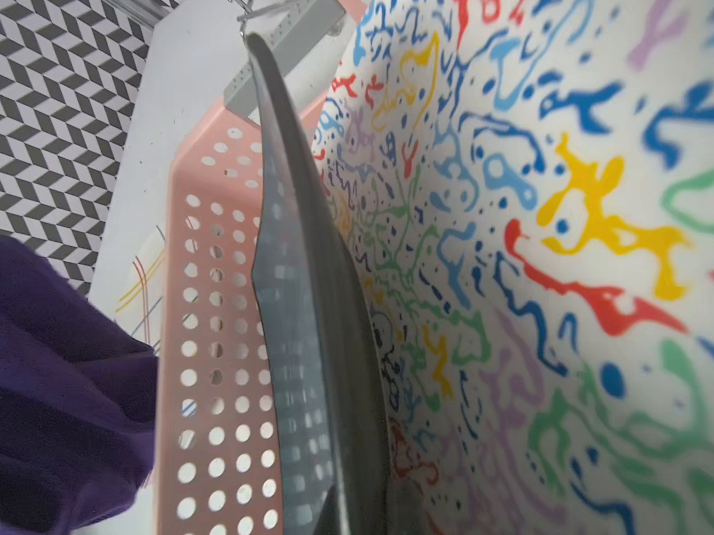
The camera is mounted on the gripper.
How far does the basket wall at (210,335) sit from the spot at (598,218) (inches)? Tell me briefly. ~7.7 in
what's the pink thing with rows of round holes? It's a perforated basket.
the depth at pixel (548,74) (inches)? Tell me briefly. Depth: 3.1 in.
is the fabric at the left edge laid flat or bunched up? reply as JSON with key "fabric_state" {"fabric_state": "bunched up"}
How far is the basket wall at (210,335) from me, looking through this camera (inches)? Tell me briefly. 8.4 in from the camera.
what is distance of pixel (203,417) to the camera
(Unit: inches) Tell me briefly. It's roughly 7.8 in from the lens.
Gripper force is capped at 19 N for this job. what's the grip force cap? 19 N
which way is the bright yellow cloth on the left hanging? no yellow cloth there, it's dark purple
